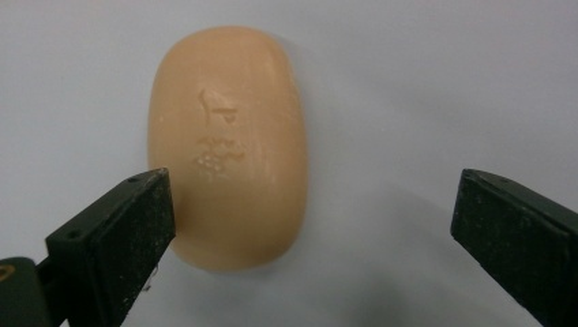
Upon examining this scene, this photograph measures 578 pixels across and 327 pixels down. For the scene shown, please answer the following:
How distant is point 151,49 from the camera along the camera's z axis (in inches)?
5.22

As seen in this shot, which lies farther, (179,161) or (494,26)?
(494,26)

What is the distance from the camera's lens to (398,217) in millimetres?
113

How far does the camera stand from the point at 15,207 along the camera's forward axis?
0.13 meters

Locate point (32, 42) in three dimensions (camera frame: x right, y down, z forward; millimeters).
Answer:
(-121, -57, 139)

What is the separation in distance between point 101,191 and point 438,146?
0.14m

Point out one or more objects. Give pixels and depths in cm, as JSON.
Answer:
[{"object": "soap bar", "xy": [229, 146], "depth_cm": 9.7}]

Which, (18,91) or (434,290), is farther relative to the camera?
(18,91)

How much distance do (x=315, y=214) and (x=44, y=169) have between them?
4.69 inches

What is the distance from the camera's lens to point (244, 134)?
97 millimetres

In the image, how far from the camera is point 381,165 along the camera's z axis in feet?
0.38

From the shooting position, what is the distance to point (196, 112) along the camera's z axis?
0.325 feet

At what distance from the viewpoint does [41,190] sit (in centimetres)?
12.7

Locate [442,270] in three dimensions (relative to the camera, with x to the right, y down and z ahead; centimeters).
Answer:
(5.7, 4.0, 10.9)

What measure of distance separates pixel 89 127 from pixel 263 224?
3.68 inches

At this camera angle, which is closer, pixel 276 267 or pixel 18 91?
pixel 276 267

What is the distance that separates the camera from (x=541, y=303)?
64 mm

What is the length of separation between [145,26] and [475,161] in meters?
0.15
